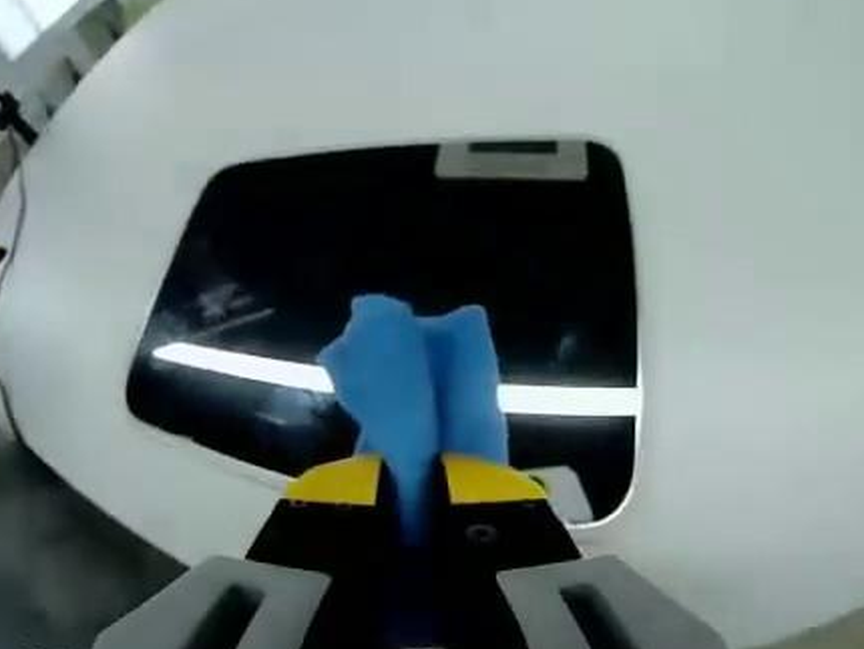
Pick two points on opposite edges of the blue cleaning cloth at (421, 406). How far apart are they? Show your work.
True size ≈ 4.2 cm
Endpoints: (359, 433), (498, 373)
Size in the image = √((498 − 359)² + (433 − 373)²) = 151 px
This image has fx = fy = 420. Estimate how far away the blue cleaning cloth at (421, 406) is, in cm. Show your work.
Depth = focal length × true size / size in the image = 420 × 4.2 / 151 = 11.7 cm
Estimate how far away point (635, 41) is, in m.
0.210
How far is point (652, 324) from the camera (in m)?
0.132
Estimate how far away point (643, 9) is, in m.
0.227
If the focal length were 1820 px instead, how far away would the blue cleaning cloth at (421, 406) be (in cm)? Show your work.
Depth = focal length × true size / size in the image = 1820 × 4.2 / 151 = 50.6 cm
